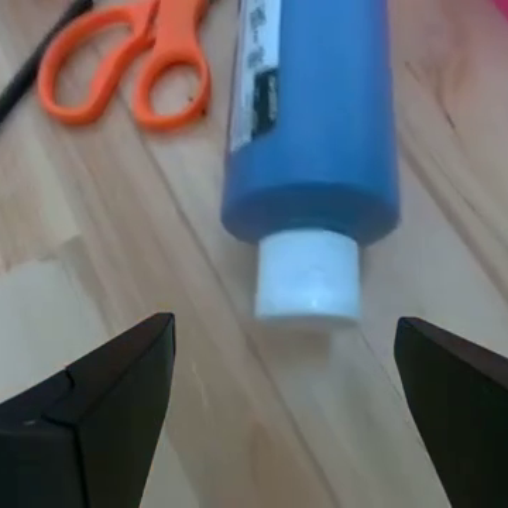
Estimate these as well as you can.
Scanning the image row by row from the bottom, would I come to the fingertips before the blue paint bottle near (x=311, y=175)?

Yes.

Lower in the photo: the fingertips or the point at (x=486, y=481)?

The point at (x=486, y=481).

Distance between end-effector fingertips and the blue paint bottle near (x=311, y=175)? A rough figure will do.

0.04 meters.

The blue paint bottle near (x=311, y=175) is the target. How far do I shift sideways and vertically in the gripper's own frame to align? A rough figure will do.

0.01 meters to the right, 0.04 meters up.

